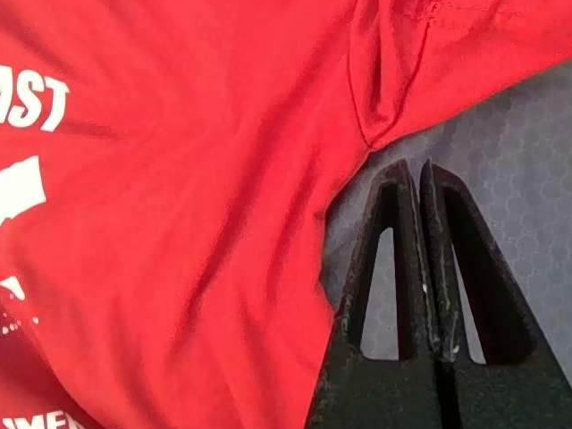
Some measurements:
Say which is more distant from the camera: the point at column 566, row 142 or the point at column 54, row 389.

the point at column 54, row 389

Say which is more distant from the camera: the point at column 125, row 233 or the point at column 428, row 200.

the point at column 125, row 233

Say which is more distant from the camera: the point at column 72, row 376 or the point at column 136, row 17.

the point at column 72, row 376

distance from camera to the point at column 259, row 171?

0.232 meters

Distance between the point at column 259, row 171 and the point at column 72, row 376 please

0.136 meters

